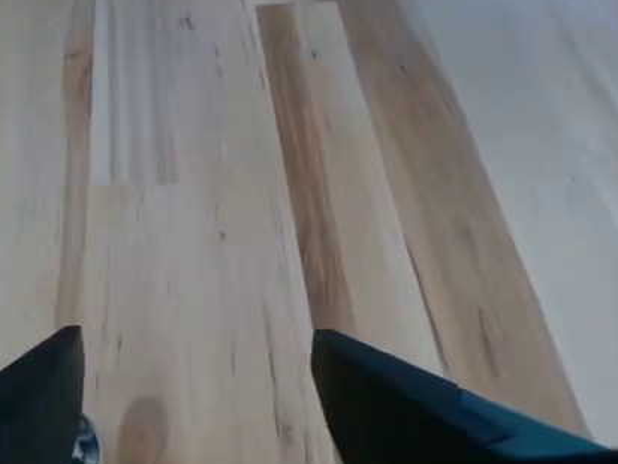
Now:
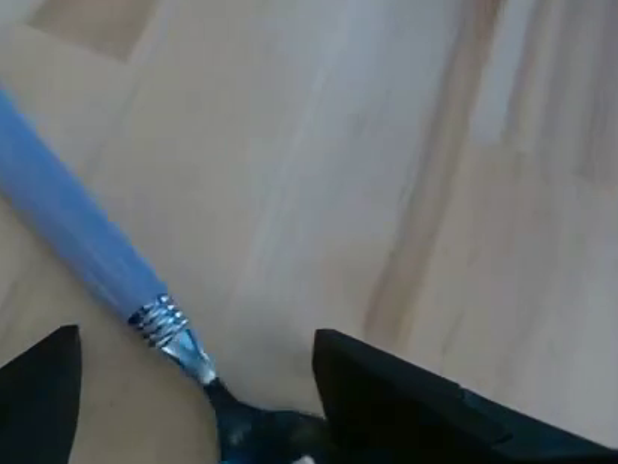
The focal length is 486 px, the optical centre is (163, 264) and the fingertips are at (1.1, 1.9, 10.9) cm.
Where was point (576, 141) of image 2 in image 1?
[153, 164]
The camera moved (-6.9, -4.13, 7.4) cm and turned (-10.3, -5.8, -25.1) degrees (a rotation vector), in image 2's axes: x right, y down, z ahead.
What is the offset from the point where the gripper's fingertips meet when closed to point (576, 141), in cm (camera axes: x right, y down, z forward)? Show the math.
Match in image 1: (153, 164)
Lens distortion: small
Corrected for the turn = (153, 164) rotated by (10.3, 5.8, 25.1) degrees = (268, 87)
Parallax in x = 268 - 576 = -308 px
Pixels from centre = 268 - 163 = 105 px
Depth = (focal length * move right - pixels from centre * move ahead) / parallax = (486 * (-6.9) - 105 * 7.4) / (-308) = (-3353.4 - 777) / (-308) = -4130.4 / (-308) = 13.4 cm
Right of the camera = (x - centre x) * depth / focal length = (576 - 163) * 13.4 / 486 = 11.4 cm
Down from the camera = (y - centre y) * depth / focal length = (141 - 264) * 13.4 / 486 = -3.4 cm
From the fingertips = (right, down, depth) - fingertips = (11.4, -3.4, 13.4) - (1.1, 1.9, 10.9) = (10.3, -5.3, 2.5) cm
Between the fingers? no
